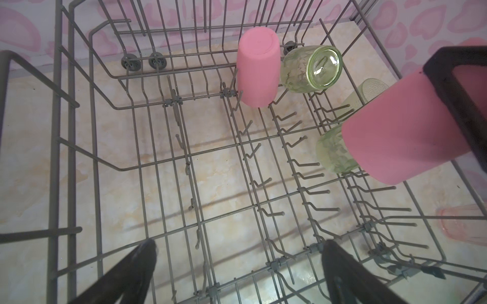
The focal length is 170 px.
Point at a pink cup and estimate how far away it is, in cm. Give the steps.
Pixel: (259, 49)
Edges: (237, 67), (280, 67)
Size in pixels = 280 − 237 = 43 px
True size ≈ 6.7 cm
Distance from the camera = focal length × true size / size in pixels = 170 × 6.7 / 43 = 26.5 cm
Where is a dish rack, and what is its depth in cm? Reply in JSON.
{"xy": [399, 264], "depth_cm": 26.8}
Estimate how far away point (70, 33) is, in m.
0.22
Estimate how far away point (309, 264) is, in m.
0.31
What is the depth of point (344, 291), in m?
0.08
